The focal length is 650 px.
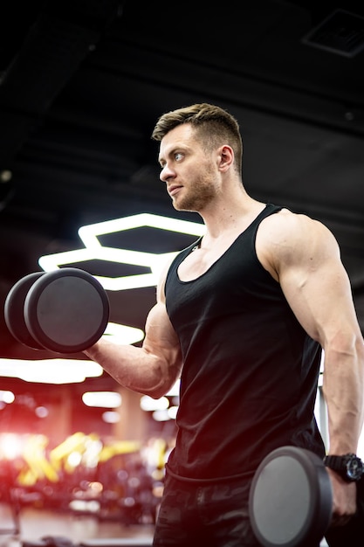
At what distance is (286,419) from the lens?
159 cm

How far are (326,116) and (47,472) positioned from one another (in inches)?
451

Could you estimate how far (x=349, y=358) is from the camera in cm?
153

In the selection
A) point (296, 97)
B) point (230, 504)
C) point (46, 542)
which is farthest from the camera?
point (46, 542)

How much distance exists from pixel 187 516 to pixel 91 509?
1327cm

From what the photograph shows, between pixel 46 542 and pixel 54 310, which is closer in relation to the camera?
pixel 54 310

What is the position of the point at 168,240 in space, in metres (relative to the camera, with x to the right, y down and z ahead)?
(-0.16, -0.41, 8.07)

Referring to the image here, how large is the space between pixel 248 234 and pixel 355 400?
0.52m

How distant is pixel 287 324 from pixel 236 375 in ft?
0.60

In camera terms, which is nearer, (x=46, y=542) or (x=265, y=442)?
(x=265, y=442)

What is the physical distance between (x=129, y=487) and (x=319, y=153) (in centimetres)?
911

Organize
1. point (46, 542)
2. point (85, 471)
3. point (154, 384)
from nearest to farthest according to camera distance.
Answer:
point (154, 384) → point (46, 542) → point (85, 471)

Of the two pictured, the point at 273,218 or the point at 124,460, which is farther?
the point at 124,460

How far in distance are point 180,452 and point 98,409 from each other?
84.9 feet

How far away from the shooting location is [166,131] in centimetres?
204

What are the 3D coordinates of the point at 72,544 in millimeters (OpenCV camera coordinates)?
(-1123, 2767, 6637)

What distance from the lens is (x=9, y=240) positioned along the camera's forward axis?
319 inches

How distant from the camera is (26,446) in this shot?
48.4 ft

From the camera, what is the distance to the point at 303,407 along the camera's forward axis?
1620 mm

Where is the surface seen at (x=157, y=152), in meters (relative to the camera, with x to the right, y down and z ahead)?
(-0.22, -1.09, 5.88)

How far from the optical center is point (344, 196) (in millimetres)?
6859

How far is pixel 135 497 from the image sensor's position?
12.2 meters

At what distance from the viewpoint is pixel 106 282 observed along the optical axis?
685cm
